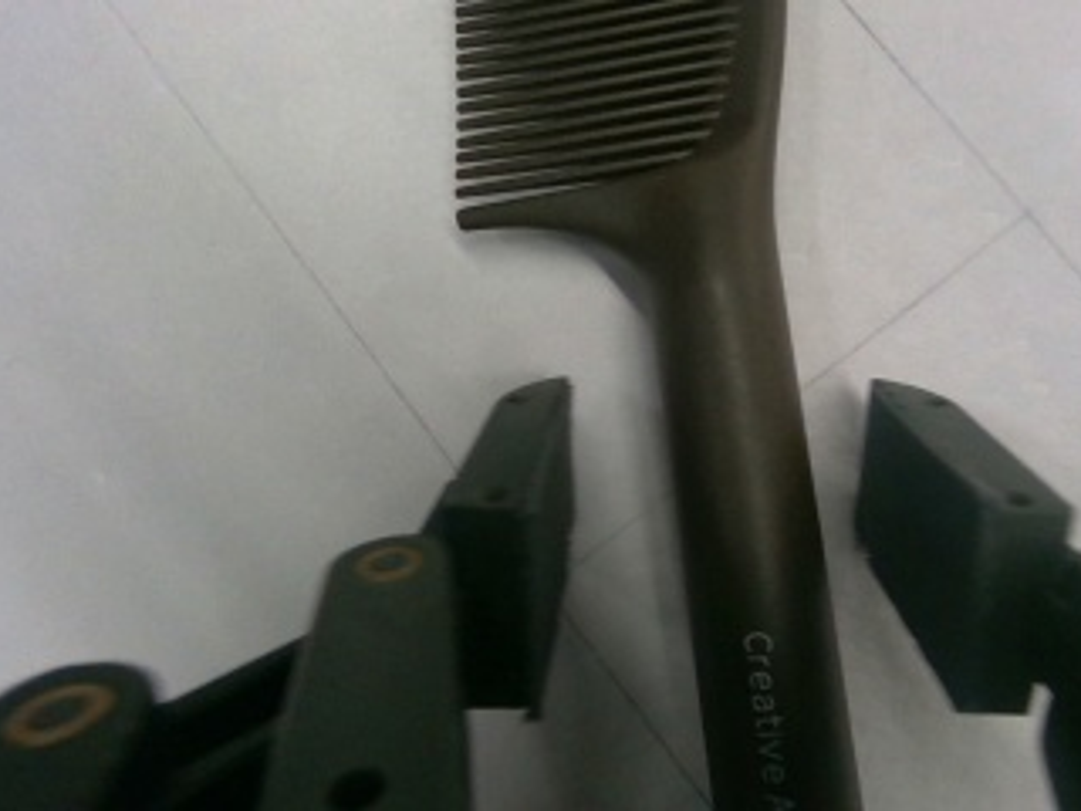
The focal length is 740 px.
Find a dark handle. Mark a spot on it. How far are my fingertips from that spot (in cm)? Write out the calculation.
Where the fingertips would meet: pixel (708, 461), depth ≈ 11.2 cm
Dark handle: pixel (758, 593), depth ≈ 8.3 cm
Forward = object depth − fingertip depth = 8.3 − 11.2 = -2.9 cm
Right of the fingertips ≈ 0.3 cm
Down from the fingertips ≈ 1.3 cm
Distance = √(forward² + right² + down²) = √((-2.9)² + 0.3² + 1.3²) = 3.2 cm
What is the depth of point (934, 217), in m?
0.112
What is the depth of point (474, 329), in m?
0.112
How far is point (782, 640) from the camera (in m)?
0.082
